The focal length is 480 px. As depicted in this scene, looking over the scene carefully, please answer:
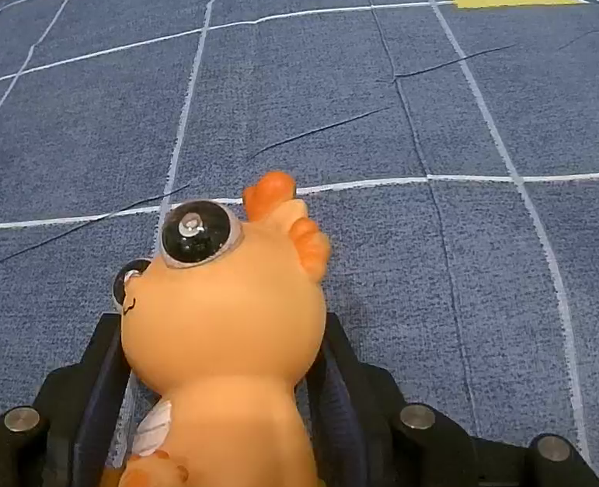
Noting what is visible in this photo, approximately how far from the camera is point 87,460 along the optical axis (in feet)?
0.233

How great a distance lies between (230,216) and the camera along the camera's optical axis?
94 mm

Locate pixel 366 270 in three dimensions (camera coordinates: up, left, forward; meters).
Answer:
(-0.008, -0.019, 0.138)

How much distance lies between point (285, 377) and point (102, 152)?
13.7 cm

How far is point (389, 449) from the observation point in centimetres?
7.6

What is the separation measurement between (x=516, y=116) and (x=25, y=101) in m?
0.239

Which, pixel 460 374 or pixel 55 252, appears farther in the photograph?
pixel 55 252

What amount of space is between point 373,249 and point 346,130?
5.3 cm

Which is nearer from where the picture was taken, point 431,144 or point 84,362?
point 84,362

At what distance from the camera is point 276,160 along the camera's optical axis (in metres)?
0.167

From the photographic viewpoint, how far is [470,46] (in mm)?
194

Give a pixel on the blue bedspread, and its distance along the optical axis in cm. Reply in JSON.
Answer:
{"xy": [494, 160], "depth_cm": 15.5}

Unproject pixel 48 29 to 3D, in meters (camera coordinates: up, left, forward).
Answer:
(0.147, 0.168, 0.271)

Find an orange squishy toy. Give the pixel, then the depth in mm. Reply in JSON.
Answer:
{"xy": [222, 362], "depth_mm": 87}

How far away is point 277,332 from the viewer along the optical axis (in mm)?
89

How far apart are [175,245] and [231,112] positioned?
0.109 meters

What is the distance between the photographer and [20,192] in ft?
0.580

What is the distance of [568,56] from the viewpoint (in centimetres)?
18.3

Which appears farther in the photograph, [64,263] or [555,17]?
[555,17]
